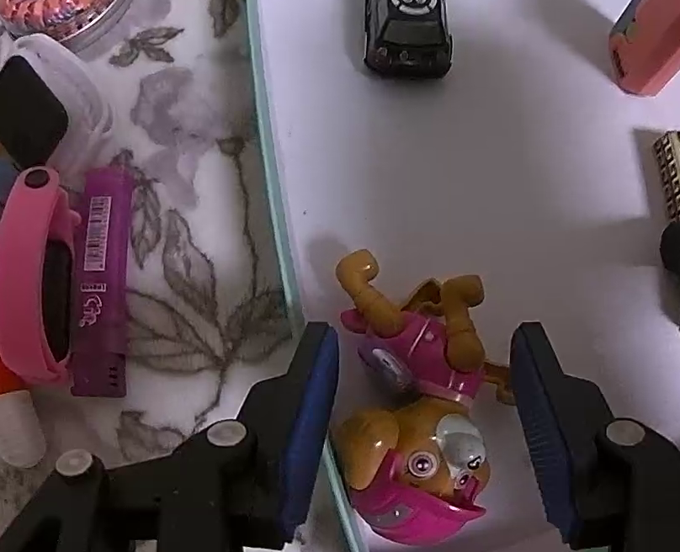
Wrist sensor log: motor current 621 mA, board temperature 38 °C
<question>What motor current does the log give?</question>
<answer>621 mA</answer>
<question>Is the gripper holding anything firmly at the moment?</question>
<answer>No, its jaws are open on either side of a toy pup and don't appear to be gripping it.</answer>
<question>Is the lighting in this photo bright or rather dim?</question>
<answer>The lighting is rather dim, with soft shadows on the pale surface.</answer>
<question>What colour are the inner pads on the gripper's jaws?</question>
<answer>The inner pads are dark blue.</answer>
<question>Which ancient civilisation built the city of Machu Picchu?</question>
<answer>The Inca</answer>
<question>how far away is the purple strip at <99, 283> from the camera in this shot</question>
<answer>162 millimeters</answer>
